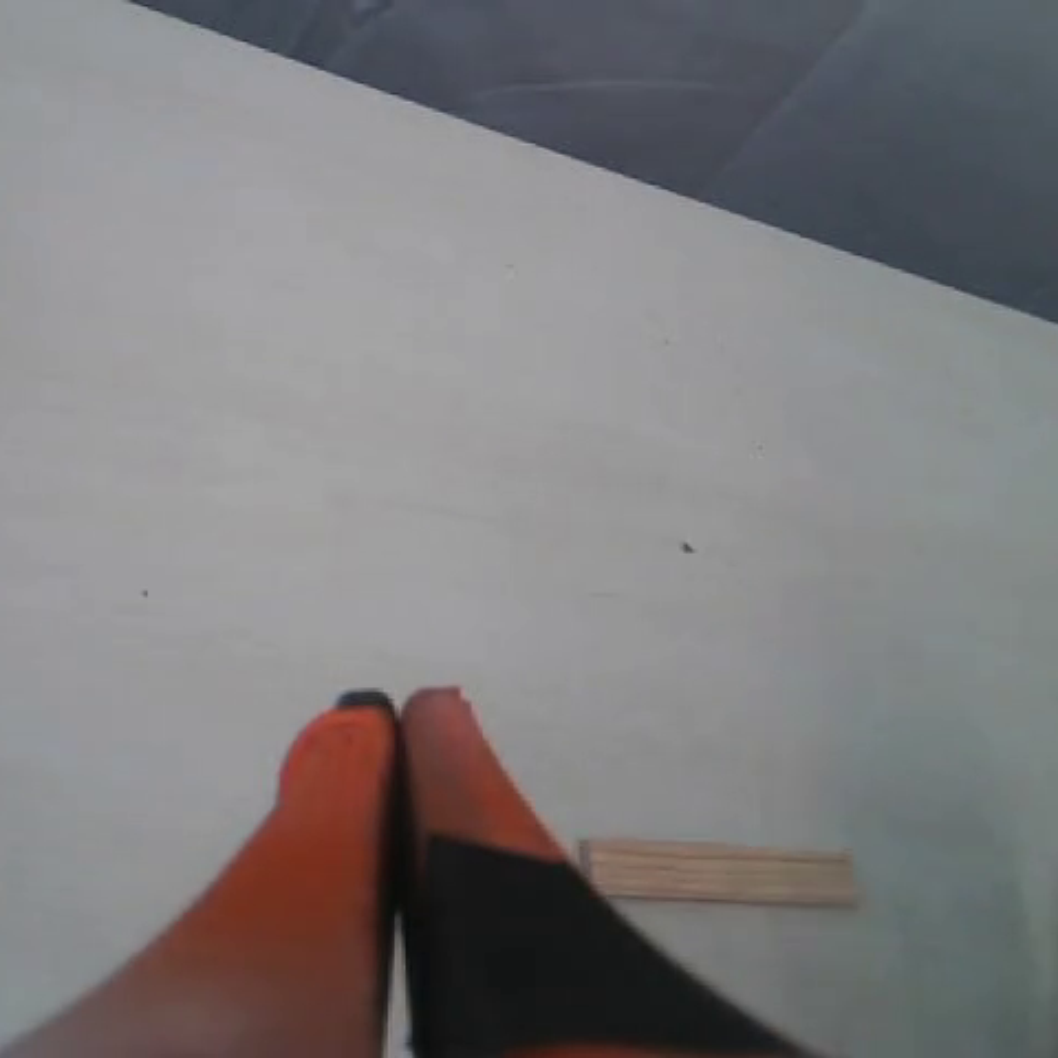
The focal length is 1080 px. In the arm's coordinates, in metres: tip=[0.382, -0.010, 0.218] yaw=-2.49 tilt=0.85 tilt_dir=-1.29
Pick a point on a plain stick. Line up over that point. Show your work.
Plain stick: at (719, 876)
Spot straight below the gripper: (83, 892)
Offset right in the image ≈ 0.222 m
Offset up in the image ≈ 0.011 m
Image right, in the arm's axes = (cos(yaw), sin(yaw)) = (cos(-2.49), sin(-2.49)) = (-0.795, -0.606)
Image up, in the arm's axes = (-sin(yaw), cos(yaw)) = (0.606, -0.795)
Move = offset right × image right + offset up × image up = 0.222 × (-0.795, -0.606) + 0.011 × (0.606, -0.795) = (-0.170, -0.143) m
Goal = tip + move = (0.382, -0.010) + (-0.170, -0.143) = (0.212, -0.153) m
Distance to move = √((-0.170)² + (-0.143)²) = 0.222 m
Lined up already (within 0.02 m)? 0.222 ≥ 0.02, so no
